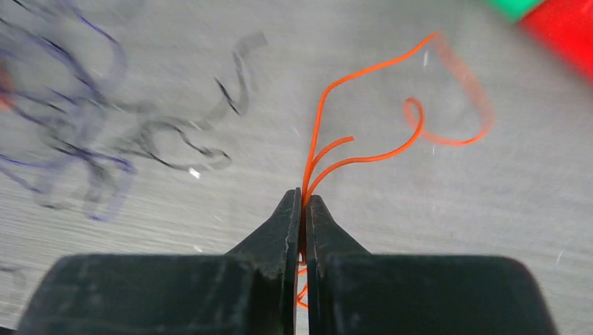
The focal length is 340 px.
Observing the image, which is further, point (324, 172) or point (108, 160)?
point (108, 160)

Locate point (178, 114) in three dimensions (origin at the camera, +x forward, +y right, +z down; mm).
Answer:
(235, -81, -37)

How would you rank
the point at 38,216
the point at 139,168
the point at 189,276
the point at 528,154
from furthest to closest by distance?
1. the point at 38,216
2. the point at 139,168
3. the point at 528,154
4. the point at 189,276

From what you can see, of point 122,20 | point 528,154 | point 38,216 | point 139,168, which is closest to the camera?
point 528,154

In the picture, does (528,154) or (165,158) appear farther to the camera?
(165,158)

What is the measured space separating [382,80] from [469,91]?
0.172ft

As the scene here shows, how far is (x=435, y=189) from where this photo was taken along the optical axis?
21.9 cm

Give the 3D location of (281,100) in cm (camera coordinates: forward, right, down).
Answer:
(22.0, -1.0, -4.4)

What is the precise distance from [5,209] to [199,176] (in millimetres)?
177

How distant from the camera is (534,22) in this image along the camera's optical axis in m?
0.155

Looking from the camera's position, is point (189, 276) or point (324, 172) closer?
point (189, 276)

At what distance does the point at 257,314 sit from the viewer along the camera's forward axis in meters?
0.043

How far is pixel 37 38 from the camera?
237 millimetres

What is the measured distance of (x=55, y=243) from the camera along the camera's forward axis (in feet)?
0.944

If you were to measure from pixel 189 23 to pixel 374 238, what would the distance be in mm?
189

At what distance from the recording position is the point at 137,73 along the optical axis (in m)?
0.232

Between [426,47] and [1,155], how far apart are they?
1.059 feet

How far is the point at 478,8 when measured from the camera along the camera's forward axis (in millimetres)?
185

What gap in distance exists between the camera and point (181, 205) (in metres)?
0.256

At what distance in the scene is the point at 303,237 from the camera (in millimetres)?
101

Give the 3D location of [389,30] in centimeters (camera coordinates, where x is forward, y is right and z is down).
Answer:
(19.7, 5.6, -8.1)

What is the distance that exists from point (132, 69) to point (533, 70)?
0.833 feet

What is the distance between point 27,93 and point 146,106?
0.093 meters
